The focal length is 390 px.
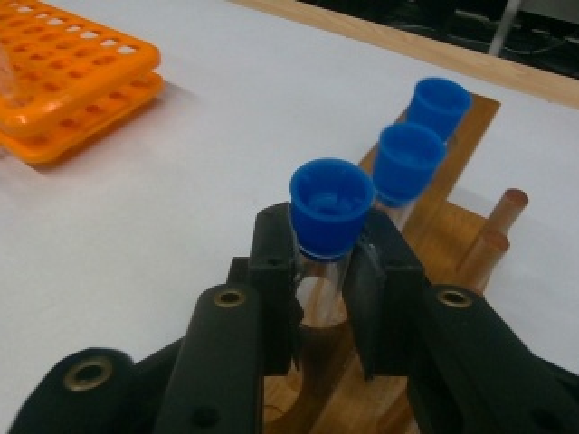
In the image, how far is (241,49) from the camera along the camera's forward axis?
1.298 ft

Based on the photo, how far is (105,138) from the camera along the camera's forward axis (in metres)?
0.298

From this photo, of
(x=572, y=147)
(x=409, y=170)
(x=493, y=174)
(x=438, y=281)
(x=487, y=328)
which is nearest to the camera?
(x=487, y=328)

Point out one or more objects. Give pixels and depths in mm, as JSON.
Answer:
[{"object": "wooden tube rack", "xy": [449, 225], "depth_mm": 225}]

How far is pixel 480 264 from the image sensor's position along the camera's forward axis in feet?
0.497

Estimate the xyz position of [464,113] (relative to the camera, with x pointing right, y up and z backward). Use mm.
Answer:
(49, 29, -110)

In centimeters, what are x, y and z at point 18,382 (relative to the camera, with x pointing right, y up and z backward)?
(-12.5, -7.7, -17.8)

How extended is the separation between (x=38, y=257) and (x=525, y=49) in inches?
78.69

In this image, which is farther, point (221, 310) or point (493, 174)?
point (493, 174)

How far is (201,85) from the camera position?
350mm

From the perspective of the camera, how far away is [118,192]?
260mm

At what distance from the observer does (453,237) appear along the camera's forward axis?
21.9cm

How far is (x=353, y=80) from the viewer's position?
35.9 centimetres

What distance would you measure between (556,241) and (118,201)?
0.274m

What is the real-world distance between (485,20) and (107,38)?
2.119m

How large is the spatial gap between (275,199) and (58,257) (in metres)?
0.134

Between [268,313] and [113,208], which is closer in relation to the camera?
[268,313]

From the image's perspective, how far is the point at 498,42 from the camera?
148.0 centimetres
